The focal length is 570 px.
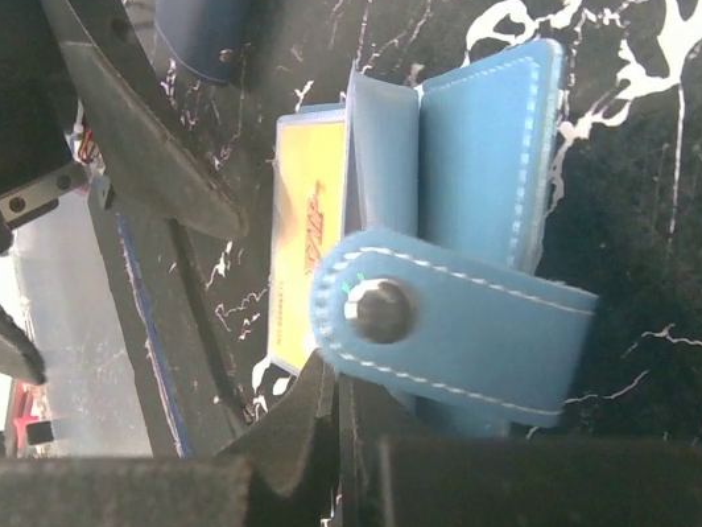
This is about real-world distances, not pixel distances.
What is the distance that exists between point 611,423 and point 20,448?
0.869 m

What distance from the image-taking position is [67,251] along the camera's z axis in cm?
59.6

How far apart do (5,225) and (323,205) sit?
117 millimetres

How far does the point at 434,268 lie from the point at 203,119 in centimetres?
25.8

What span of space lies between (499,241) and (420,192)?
1.25 inches

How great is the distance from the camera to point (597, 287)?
0.138m

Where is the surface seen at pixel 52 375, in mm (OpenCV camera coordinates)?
(-375, 141, 706)

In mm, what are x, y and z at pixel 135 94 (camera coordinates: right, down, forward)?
(-71, -55, 189)

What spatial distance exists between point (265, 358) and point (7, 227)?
0.120 metres

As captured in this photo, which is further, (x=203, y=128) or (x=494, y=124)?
(x=203, y=128)

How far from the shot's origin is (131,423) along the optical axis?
445mm

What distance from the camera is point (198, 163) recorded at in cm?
18.9

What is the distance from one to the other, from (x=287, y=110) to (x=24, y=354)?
14.9cm

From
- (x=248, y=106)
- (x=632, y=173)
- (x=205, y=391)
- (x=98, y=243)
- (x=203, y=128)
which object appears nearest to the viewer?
(x=632, y=173)

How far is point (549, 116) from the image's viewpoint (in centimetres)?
9.9

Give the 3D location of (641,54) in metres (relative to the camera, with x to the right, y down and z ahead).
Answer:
(0.065, -0.046, 0.128)

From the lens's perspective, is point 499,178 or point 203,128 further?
point 203,128

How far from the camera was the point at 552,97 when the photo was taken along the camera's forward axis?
9.8 cm

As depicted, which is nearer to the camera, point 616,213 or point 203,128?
point 616,213

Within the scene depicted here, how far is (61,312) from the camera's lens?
2.085 feet

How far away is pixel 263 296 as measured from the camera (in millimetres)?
269

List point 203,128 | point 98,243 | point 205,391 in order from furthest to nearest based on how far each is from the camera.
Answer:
point 98,243
point 205,391
point 203,128

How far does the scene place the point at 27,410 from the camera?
0.828m
